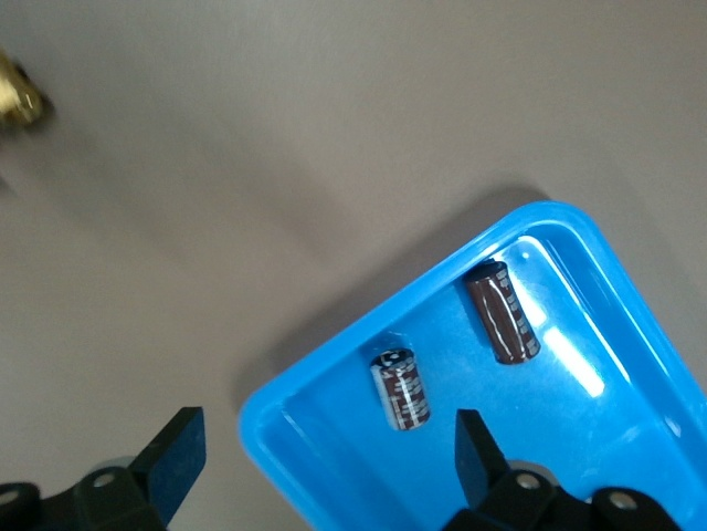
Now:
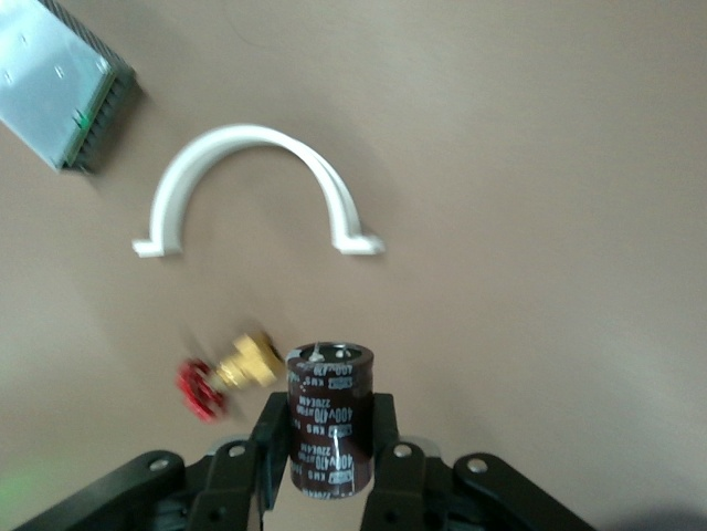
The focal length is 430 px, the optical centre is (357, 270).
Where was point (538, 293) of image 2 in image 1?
out of view
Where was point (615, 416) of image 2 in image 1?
[432, 89]
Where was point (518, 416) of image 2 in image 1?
[333, 110]
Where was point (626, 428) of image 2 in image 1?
[444, 101]
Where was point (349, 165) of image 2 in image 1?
out of view
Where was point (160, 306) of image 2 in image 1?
out of view
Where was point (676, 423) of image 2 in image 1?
[490, 84]
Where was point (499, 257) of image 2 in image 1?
out of view
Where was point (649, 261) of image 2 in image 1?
out of view
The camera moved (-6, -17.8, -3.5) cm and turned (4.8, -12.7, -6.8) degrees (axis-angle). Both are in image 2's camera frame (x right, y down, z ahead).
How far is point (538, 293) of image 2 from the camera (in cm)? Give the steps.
Same point in image 1: out of view, so can't triangulate
Depth: about 29.0 cm
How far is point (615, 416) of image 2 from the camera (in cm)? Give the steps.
Same point in image 1: (432, 89)
Lens distortion: small
With the camera's turn undone = (432, 89) rotated by (-4.8, 12.7, 6.8) degrees = (552, 135)
Shift in y = 135 - 416 = -281 px
Pixels from centre = 135 - 270 = -135 px
Depth = (focal length * move down - pixels from centre * move ahead) / shift = (430 * (-17.8) - (-135) * (-3.5)) / (-281) = (-7654 - 472.5) / (-281) = -8126.5 / (-281) = 28.9 cm
